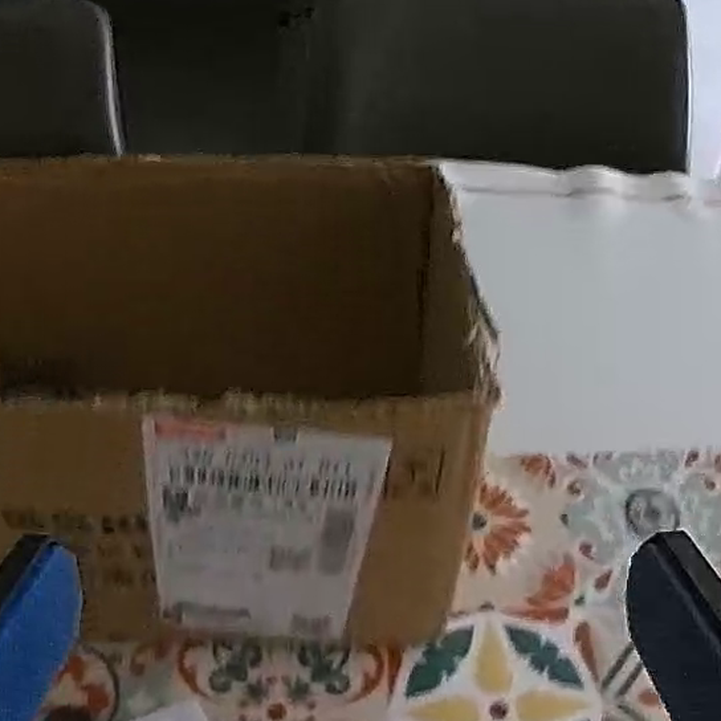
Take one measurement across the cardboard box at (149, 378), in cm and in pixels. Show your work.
Real span ≈ 20.4 cm
Endpoints: (146, 637), (153, 161)
Apparent span = √((153 − 146)² + (637 − 161)²) = 476 px
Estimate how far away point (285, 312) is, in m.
0.39
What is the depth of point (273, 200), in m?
0.35
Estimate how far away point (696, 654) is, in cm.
8.8
